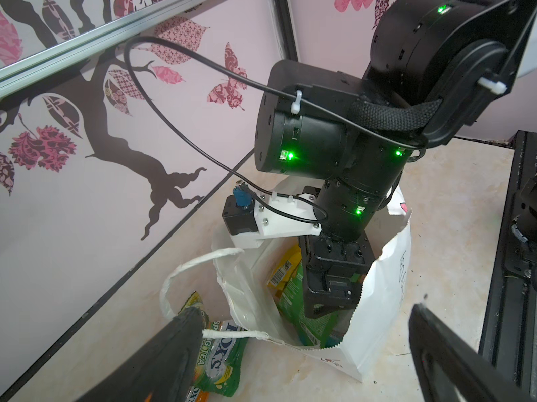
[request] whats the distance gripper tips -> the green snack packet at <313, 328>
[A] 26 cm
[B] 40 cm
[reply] [A]
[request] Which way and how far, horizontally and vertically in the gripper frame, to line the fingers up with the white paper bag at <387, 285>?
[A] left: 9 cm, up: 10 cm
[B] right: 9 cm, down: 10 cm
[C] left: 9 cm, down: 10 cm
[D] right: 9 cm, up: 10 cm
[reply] [B]
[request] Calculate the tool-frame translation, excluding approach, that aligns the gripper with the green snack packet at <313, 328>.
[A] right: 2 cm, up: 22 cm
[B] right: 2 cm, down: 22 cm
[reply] [B]
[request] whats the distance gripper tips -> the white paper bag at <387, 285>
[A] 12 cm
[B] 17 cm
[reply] [B]
